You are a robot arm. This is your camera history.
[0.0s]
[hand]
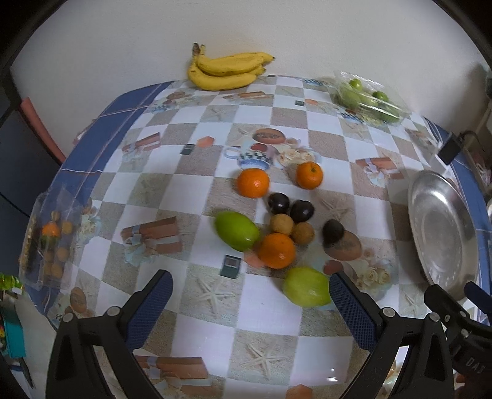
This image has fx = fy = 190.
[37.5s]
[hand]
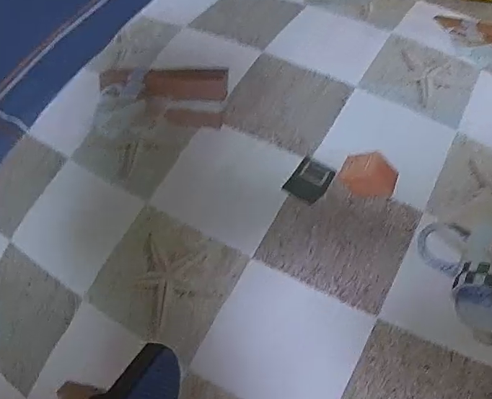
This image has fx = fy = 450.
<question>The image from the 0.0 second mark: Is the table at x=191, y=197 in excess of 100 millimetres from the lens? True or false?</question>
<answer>true</answer>
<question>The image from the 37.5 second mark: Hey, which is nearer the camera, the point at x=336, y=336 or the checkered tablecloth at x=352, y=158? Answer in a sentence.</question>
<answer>Pretty sure it's the point at x=336, y=336.</answer>
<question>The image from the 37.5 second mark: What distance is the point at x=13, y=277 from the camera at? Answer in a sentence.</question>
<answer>The depth is 224 millimetres.</answer>
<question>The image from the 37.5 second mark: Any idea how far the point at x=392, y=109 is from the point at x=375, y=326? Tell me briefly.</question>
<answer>130 millimetres</answer>
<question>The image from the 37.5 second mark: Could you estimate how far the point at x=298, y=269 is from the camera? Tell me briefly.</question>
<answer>Approximately 209 millimetres.</answer>
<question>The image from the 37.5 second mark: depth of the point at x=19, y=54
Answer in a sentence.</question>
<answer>Its depth is about 321 millimetres.</answer>
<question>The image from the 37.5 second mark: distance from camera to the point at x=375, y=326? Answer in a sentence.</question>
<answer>The point at x=375, y=326 sits about 191 millimetres away.</answer>
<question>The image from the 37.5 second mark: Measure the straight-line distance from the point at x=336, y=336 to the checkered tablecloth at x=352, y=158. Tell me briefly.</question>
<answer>Estimated: 98 millimetres.</answer>
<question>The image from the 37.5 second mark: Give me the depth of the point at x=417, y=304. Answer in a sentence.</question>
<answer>The camera is 193 millimetres from the point at x=417, y=304.</answer>
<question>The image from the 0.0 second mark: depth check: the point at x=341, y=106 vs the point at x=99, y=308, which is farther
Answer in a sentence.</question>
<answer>That would be the point at x=341, y=106.</answer>
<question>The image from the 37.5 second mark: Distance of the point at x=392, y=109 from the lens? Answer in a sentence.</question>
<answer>It's roughly 249 millimetres from the lens.</answer>
